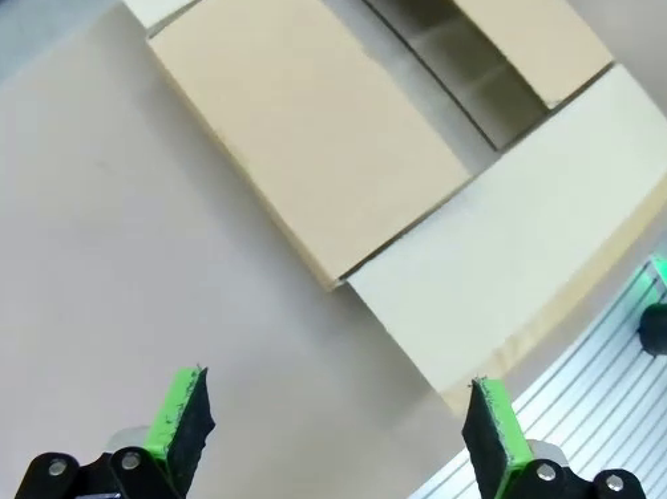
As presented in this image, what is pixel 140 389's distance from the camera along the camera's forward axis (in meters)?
0.398

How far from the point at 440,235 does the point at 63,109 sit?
1.273ft

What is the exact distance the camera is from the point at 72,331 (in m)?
0.398

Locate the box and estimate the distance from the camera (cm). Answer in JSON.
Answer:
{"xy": [315, 129], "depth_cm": 33.8}

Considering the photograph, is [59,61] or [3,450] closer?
[3,450]

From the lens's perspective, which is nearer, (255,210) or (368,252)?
(368,252)

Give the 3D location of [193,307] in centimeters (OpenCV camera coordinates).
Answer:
(-12.5, 5.1, 41.5)

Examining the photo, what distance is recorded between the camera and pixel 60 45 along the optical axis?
436 millimetres

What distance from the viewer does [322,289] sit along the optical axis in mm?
431

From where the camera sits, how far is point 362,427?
0.417 meters

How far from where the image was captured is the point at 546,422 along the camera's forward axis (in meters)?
0.582

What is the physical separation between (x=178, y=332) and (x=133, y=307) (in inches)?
1.90

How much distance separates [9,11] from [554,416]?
1925mm

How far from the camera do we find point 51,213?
1.350ft

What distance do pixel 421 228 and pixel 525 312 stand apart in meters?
0.096

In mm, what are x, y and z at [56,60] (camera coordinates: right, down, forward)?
(-297, -208, 434)

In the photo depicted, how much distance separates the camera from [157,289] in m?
0.414
